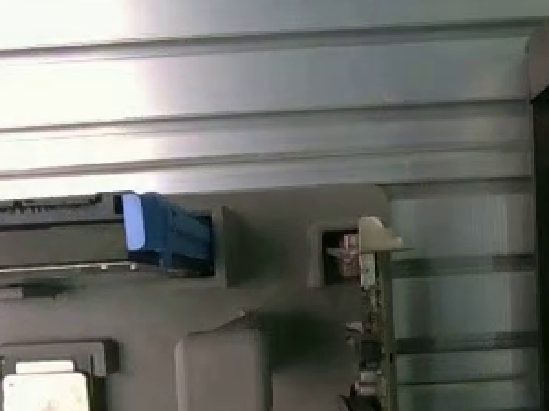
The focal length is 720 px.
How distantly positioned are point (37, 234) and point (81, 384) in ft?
0.50

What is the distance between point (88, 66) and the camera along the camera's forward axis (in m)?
0.39

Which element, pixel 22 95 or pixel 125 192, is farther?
pixel 22 95

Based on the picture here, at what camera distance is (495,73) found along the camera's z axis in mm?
369

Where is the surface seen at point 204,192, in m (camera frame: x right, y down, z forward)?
(-0.035, -0.006, 0.370)

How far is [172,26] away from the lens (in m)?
0.38

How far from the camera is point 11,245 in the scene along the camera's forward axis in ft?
0.72

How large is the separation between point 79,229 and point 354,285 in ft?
0.58

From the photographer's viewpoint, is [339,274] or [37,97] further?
[37,97]

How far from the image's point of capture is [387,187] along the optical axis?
369mm

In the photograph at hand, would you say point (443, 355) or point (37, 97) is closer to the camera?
point (443, 355)

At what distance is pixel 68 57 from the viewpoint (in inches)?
15.27

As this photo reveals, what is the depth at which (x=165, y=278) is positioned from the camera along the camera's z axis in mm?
342

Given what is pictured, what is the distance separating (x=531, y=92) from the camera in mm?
352

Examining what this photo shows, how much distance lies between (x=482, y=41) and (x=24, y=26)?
23.4 centimetres

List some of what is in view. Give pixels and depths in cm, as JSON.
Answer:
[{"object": "processor", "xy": [44, 402], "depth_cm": 34.9}, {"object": "gpu", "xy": [365, 402], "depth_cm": 29.0}, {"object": "hard drive", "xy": [22, 234], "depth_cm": 22.0}, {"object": "grey holder", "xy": [226, 377], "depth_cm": 22.1}]

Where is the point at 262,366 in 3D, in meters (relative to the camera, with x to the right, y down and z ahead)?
(-0.004, 0.051, 0.223)

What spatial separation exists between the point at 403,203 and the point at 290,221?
5.8 centimetres
